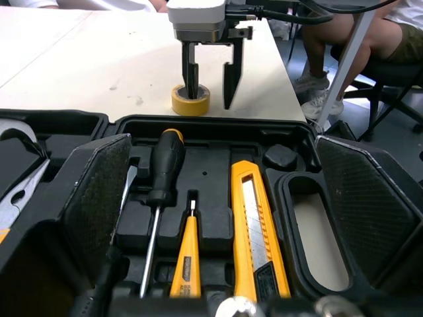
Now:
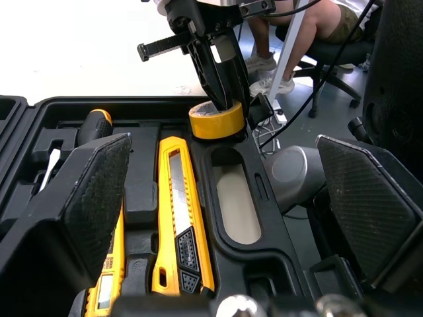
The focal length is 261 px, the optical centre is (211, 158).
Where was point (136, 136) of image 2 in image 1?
[208, 158]
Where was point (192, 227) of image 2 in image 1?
[271, 262]
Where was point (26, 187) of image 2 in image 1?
hidden
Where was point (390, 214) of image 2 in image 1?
on the gripper
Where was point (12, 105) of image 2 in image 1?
[96, 122]
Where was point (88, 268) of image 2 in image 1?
on the gripper
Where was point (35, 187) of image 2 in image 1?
hidden
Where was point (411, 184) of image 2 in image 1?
on the gripper
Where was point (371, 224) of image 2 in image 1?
on the gripper
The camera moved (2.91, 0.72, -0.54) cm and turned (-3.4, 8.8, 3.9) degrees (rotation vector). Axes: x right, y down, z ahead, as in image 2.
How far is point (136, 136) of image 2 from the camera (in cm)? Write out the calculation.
Match in image 1: (208, 158)
Lens distortion: small
Without the rotation = (208, 158) rotated by (3.4, -8.8, -3.9) degrees = (167, 144)
Disparity in x = 167 − 136 = 31 px
Pixels from centre = 167 − 211 = -44 px
Depth = (focal length × move right − pixels from centre × move ahead) / disparity = (261 × 2.91 − (-44) × (-0.54)) / 31 = (759.51 − 23.76) / 31 = 735.75 / 31 = 23.7 cm
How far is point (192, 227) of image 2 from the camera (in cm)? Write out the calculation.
Match in image 1: (271, 262)
Lens distortion: small
Without the rotation = (271, 262) rotated by (3.4, -8.8, -3.9) degrees = (235, 239)
Disparity in x = 235 − 192 = 43 px
Pixels from centre = 235 − 211 = 24 px
Depth = (focal length × move right − pixels from centre × move ahead) / disparity = (261 × 2.91 − 24 × (-0.54)) / 43 = (759.51 − (-12.96)) / 43 = 772.47 / 43 = 18.0 cm
